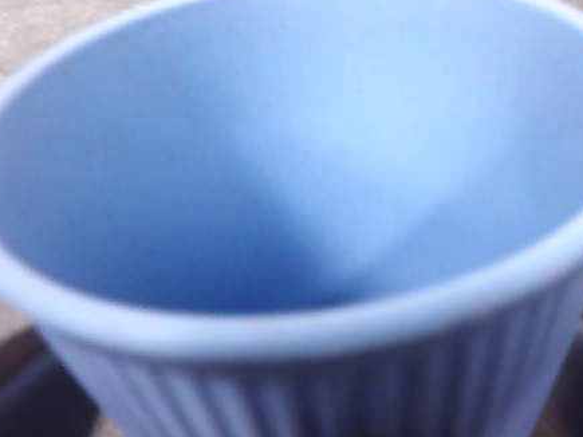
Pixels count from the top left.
Camera-to-cup located at (310, 250) range (cm)? Reply in plain English.

The distance between the camera and the cup located at (310, 250) comes out to 13.1 centimetres.

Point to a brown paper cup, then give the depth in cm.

I'd need a view that shows the brown paper cup, and this one doesn't.

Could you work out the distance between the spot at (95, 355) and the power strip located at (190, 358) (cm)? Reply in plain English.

I don't see any power strip in this image.

The spot at (457, 233) is less than 20 centimetres from camera, true? Write 1 for yes and 0 for no.

1

i need the depth for the spot at (501, 73)
Measure in cm. Reply in plain English.

The spot at (501, 73) is at a depth of 9.3 centimetres.

